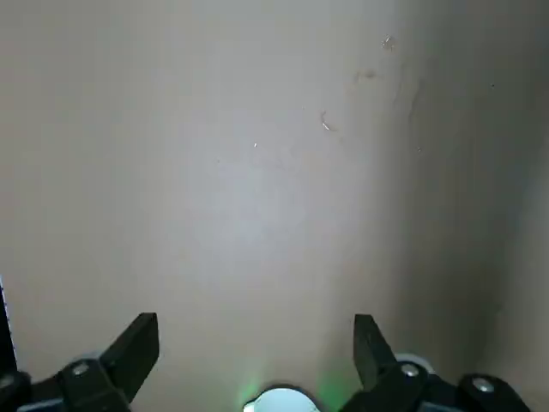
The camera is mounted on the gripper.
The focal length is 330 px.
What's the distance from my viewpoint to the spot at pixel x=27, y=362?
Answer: 31.7 in.
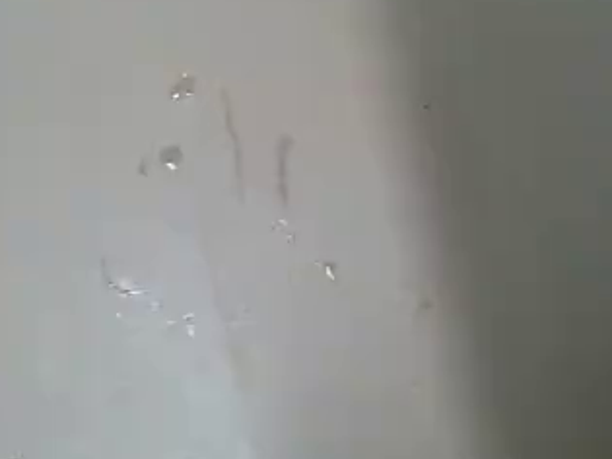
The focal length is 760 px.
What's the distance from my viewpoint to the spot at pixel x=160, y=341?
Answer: 22.6 in.
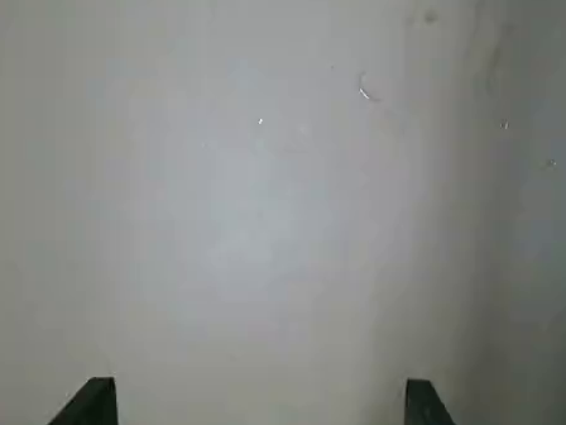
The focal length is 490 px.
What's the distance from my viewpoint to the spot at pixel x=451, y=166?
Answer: 22.9 in.
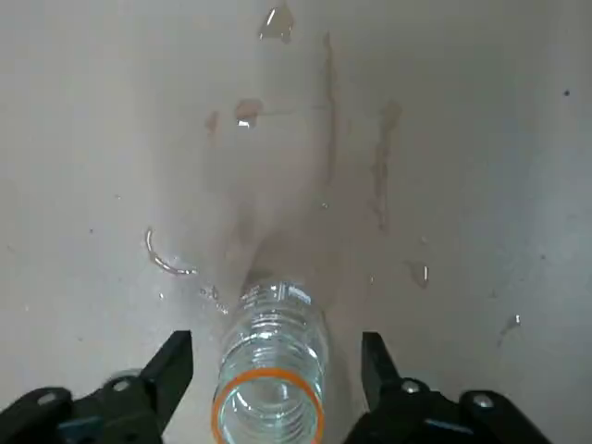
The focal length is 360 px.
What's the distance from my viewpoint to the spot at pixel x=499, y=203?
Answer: 8.8 in.
